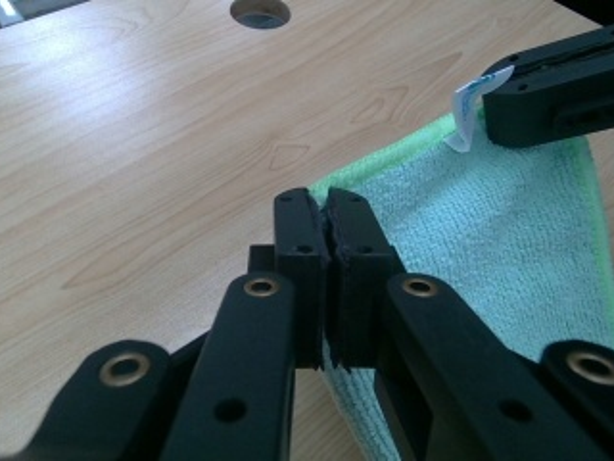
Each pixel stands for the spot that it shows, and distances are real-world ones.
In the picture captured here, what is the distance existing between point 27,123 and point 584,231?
28.2cm

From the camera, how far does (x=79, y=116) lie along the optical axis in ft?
0.810

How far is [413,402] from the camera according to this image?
2.76 inches

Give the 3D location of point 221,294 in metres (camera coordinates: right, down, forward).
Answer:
(-0.041, 0.031, 0.199)

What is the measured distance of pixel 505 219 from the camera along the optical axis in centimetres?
12.7

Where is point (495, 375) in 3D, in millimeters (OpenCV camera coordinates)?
(25, 19, 55)

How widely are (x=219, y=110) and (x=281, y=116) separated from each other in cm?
4.0

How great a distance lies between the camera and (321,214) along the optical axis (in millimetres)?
101

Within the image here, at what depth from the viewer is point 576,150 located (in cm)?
13.5

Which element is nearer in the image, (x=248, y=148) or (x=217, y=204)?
(x=217, y=204)

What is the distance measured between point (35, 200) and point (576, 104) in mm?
240

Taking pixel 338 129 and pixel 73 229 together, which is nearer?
pixel 73 229

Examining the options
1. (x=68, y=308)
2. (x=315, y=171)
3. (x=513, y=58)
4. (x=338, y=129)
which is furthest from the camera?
(x=338, y=129)

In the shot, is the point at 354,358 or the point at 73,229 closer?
the point at 354,358

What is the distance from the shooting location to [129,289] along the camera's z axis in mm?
194

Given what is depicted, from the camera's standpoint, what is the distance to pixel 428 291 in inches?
2.92

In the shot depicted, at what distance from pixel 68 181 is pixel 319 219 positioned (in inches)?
7.24

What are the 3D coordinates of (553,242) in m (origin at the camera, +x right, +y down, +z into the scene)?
(0.075, 0.004, 0.130)

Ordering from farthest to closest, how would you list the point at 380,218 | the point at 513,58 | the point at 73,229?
the point at 73,229 > the point at 513,58 > the point at 380,218

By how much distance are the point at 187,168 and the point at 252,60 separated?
0.109 m

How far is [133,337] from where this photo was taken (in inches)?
7.14

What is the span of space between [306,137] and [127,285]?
0.452ft

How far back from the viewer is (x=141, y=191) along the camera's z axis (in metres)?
0.224
